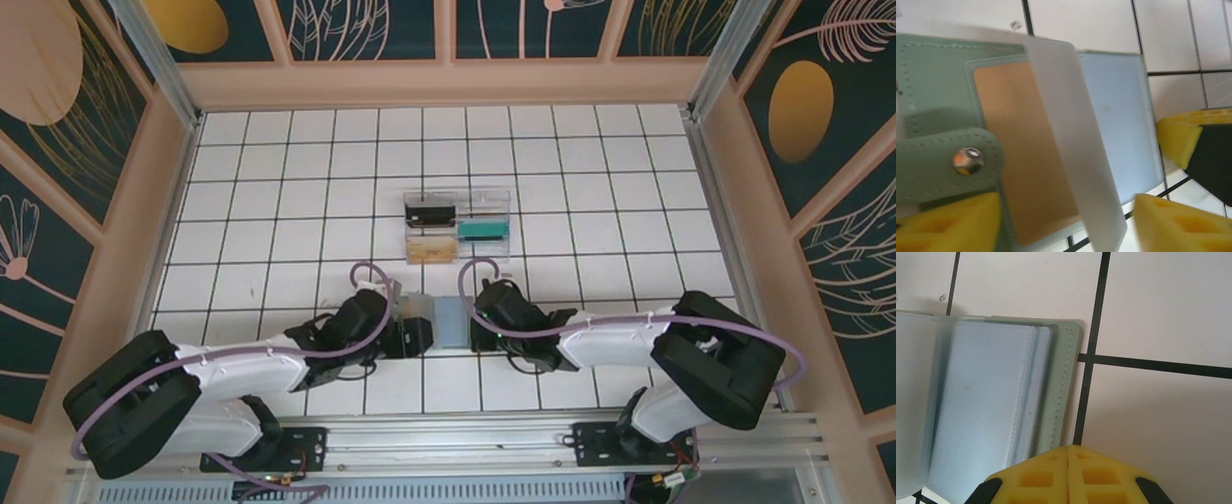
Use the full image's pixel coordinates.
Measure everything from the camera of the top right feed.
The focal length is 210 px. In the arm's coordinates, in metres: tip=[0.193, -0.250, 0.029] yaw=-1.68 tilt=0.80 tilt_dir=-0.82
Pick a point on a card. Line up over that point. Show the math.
Card: at (1022, 151)
Spot straight below the gripper: (1051, 197)
Gap right in the picture ≈ -0.016 m
Gap up in the picture ≈ 0.022 m
Picture right, in the arm's axes = (cos(yaw), sin(yaw)) = (cos(-1.68), sin(-1.68)) = (-0.109, -0.994)
Picture up, in the arm's axes = (-sin(yaw), cos(yaw)) = (0.994, -0.109)
Move = gap right × picture right + gap up × picture up = -0.016 × (-0.109, -0.994) + 0.022 × (0.994, -0.109) = (0.024, 0.014) m
Goal = tip + move = (0.193, -0.250) + (0.024, 0.014) = (0.217, -0.236) m
Length of the move = √(0.024² + 0.014²) = 0.028 m
Lined up already (within 0.02 m)? 0.028 ≥ 0.02, so no
